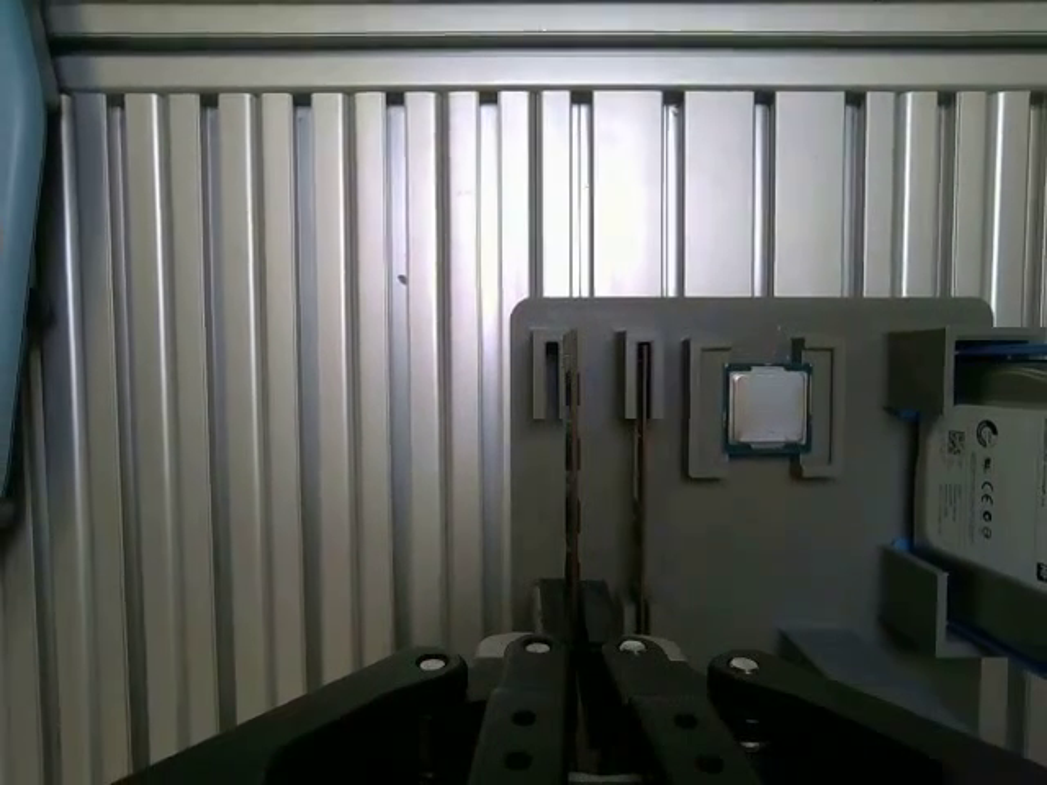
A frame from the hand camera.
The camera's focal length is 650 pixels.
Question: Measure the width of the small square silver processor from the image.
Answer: 3 centimeters, roughly.

